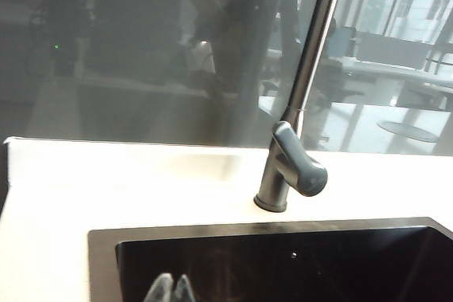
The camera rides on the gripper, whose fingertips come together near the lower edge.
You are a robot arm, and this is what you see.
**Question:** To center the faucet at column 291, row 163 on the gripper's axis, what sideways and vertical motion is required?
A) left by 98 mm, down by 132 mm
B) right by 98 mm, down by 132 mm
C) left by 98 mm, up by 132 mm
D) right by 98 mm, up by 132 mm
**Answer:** B

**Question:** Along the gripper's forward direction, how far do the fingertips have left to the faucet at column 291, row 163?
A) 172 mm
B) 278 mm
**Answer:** B

